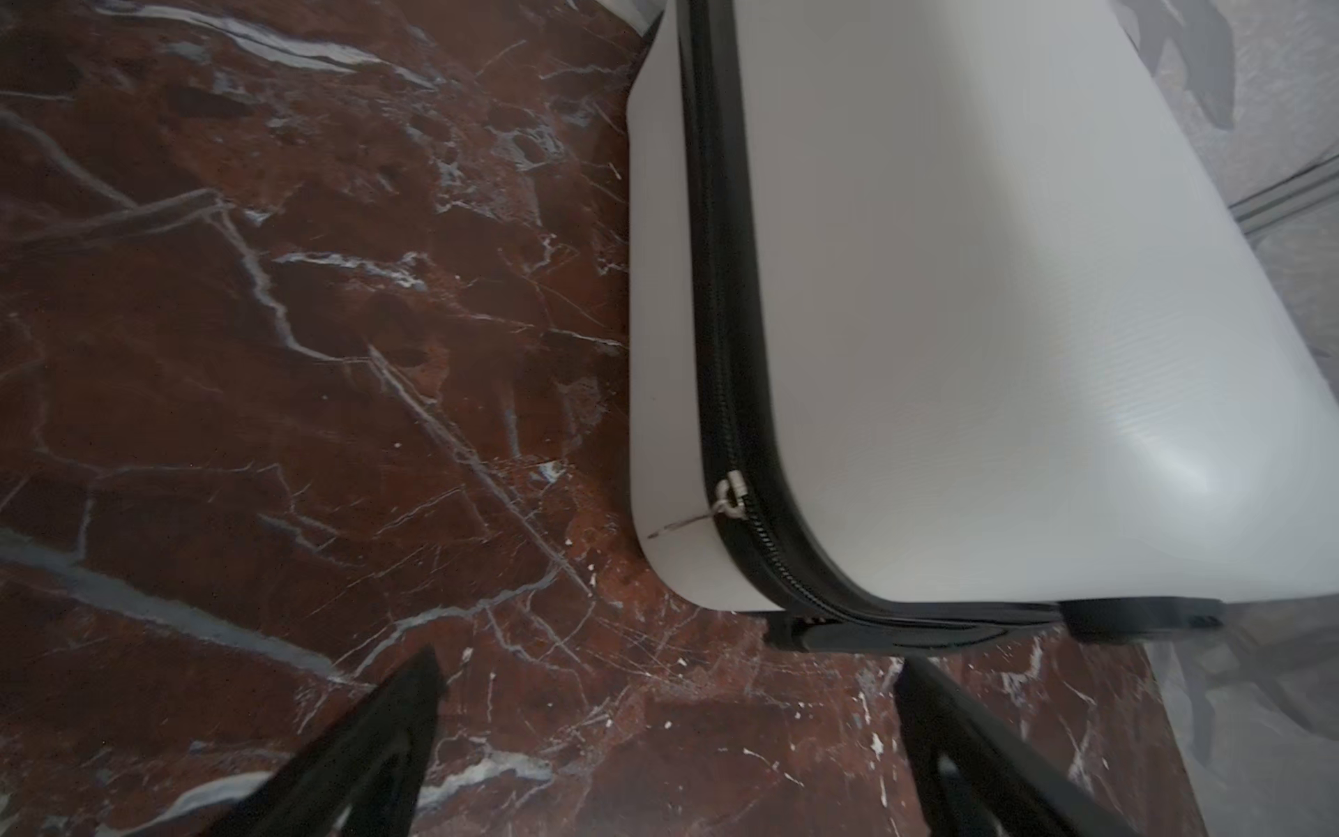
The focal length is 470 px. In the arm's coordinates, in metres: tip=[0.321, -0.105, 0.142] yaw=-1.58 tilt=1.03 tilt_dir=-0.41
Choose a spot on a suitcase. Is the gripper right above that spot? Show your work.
Suitcase: pixel (987, 413)
Going straight down, the gripper lands at: (494, 675)
Gap right in the image ≈ 0.055 m
Gap up in the image ≈ 0.050 m
Image right, in the arm's axes = (cos(yaw), sin(yaw)) = (cos(-1.58), sin(-1.58)) = (-0.009, -1.000)
Image up, in the arm's axes = (-sin(yaw), cos(yaw)) = (1.000, -0.009)
Move = gap right × image right + gap up × image up = 0.055 × (-0.009, -1.000) + 0.050 × (1.000, -0.009) = (0.050, -0.055) m
Target = tip + move = (0.321, -0.105) + (0.050, -0.055) = (0.371, -0.160) m
Distance to move = √(0.050² + (-0.055)²) = 0.074 m
Lined up (within 0.02 m)? 0.074 ≥ 0.02, so no
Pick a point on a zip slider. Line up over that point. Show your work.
Zip slider: pixel (727, 503)
Going straight down, the gripper lands at: (494, 675)
Gap right in the image ≈ 0.038 m
Gap up in the image ≈ 0.045 m
Image right, in the arm's axes = (cos(yaw), sin(yaw)) = (cos(-1.58), sin(-1.58)) = (-0.009, -1.000)
Image up, in the arm's axes = (-sin(yaw), cos(yaw)) = (1.000, -0.009)
Move = gap right × image right + gap up × image up = 0.038 × (-0.009, -1.000) + 0.045 × (1.000, -0.009) = (0.045, -0.038) m
Target = tip + move = (0.321, -0.105) + (0.045, -0.038) = (0.366, -0.143) m
Distance to move = √(0.045² + (-0.038)²) = 0.059 m
Lined up before moving (within 0.02 m)? 0.059 ≥ 0.02, so no
